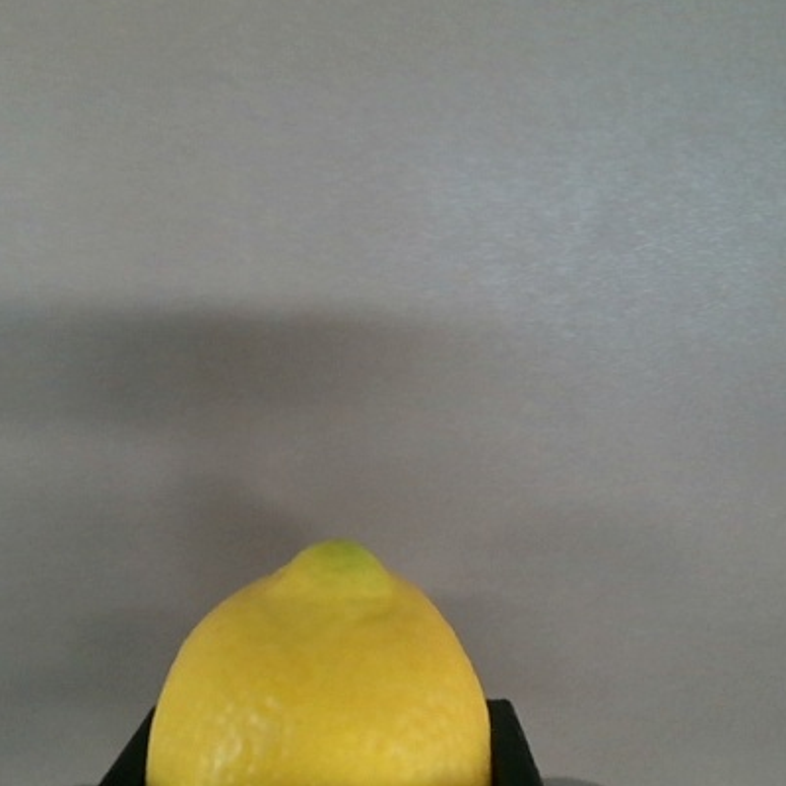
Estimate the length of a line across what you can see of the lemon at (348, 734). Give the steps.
True size ≈ 5.5 cm
Endpoints: (150, 734), (487, 734)
Size in pixels = 487 − 150 = 337 px
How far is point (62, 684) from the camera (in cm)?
22.7
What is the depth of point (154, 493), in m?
0.213
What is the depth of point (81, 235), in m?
0.197
